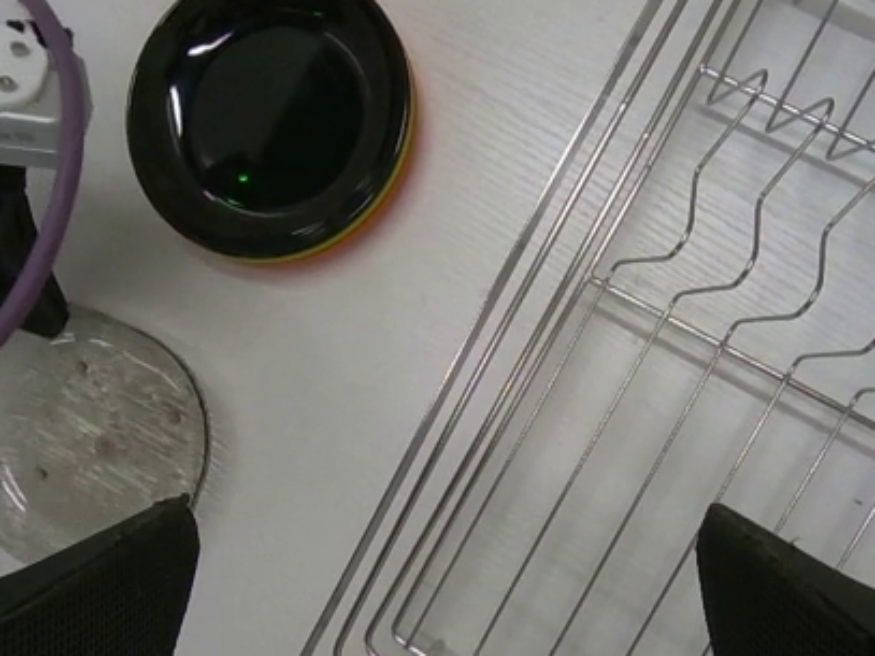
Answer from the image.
depth reading for the black plate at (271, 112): 42.9 centimetres
the rack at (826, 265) lateral side relative to the gripper: right
the black plate left/right of gripper: left
the rack approach depth from the gripper tips: 22.7 centimetres
